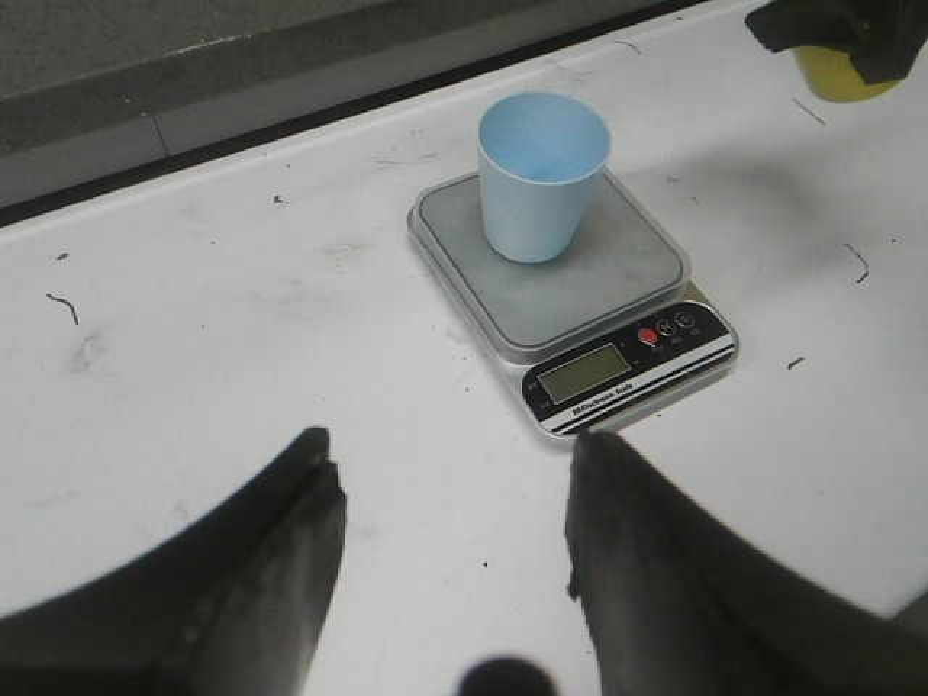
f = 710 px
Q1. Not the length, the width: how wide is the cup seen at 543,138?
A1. 65 millimeters

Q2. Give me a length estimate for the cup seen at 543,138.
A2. 99 millimeters

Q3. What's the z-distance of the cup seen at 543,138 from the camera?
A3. 429 millimeters

